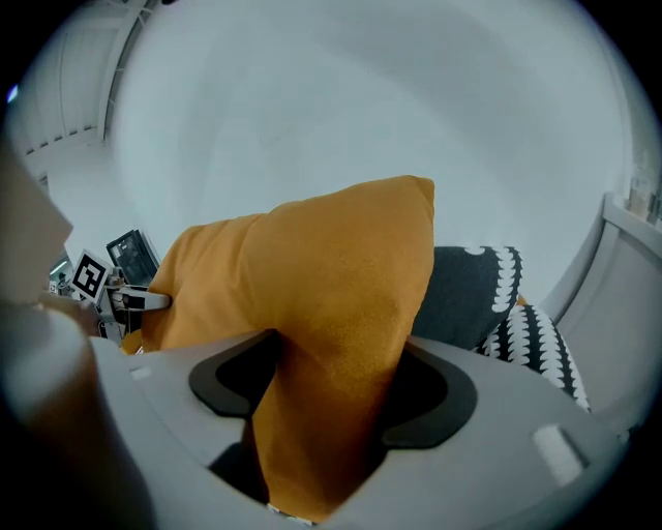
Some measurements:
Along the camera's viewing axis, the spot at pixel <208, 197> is 45.0 centimeters out.
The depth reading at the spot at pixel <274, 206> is 38.7 centimeters.
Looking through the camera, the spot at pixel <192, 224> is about 56.0 centimeters away.
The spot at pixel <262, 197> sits 38.4 centimeters from the camera.
